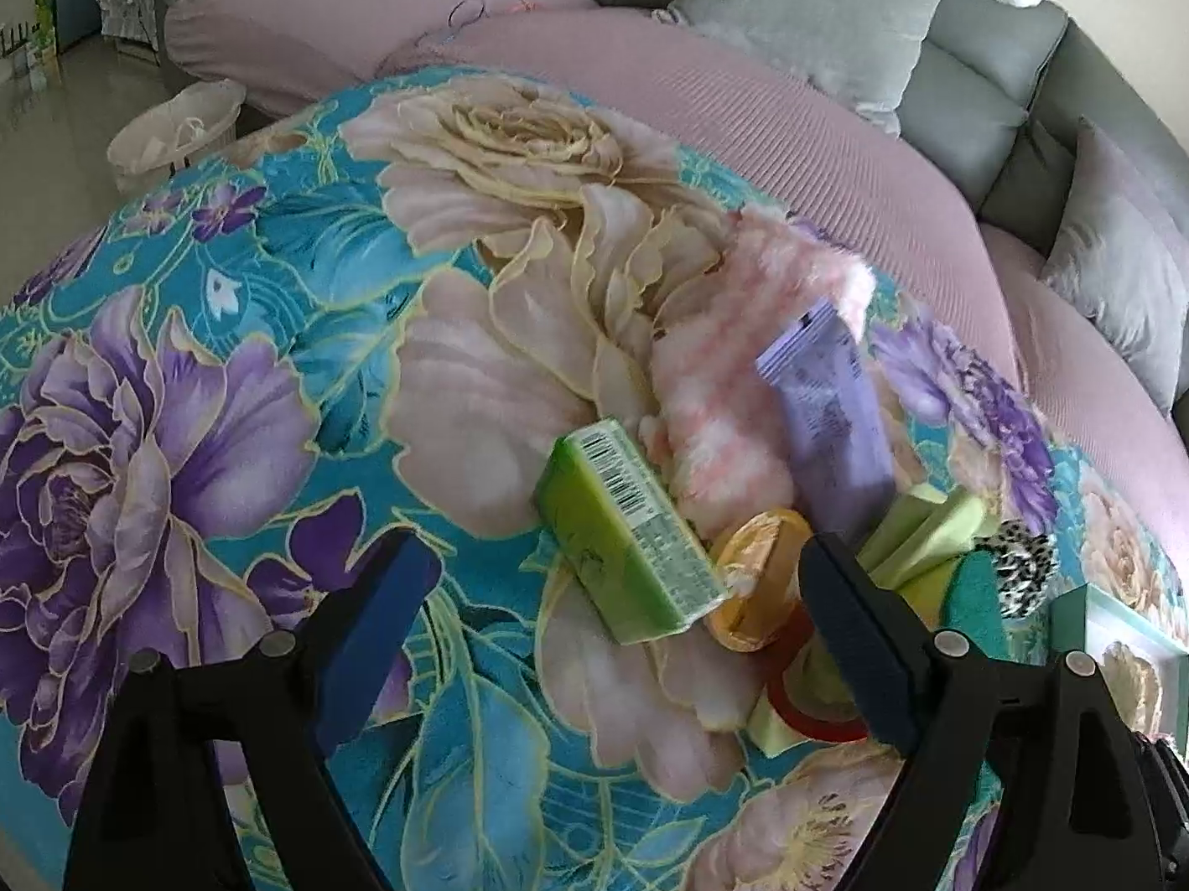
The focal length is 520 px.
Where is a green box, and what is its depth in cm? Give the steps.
Pixel: (630, 536)
Edges: (564, 437), (682, 633)
Apparent size = √((682 - 564)² + (633 - 437)²) = 229 px
True size ≈ 6.4 cm
Distance = focal length · true size / apparent size = 520 · 6.4 / 229 = 14.5 cm
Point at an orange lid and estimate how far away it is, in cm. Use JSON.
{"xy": [759, 577], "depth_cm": 16.0}
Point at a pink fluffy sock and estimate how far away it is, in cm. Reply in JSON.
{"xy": [729, 359], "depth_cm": 20.9}
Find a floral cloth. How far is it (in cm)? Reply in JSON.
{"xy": [192, 343], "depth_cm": 16.1}
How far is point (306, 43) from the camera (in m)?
0.473
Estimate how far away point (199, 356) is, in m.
0.160
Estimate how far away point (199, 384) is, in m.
0.155
